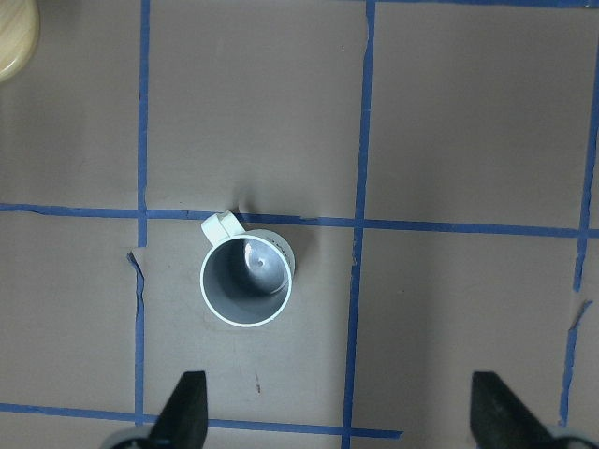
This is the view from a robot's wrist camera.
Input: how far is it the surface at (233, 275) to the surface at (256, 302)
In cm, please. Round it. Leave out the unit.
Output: 4
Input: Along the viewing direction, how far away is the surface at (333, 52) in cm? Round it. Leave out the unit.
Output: 45
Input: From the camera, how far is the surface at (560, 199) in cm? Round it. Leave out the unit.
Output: 46
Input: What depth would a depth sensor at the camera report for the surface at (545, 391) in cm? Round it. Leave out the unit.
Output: 49
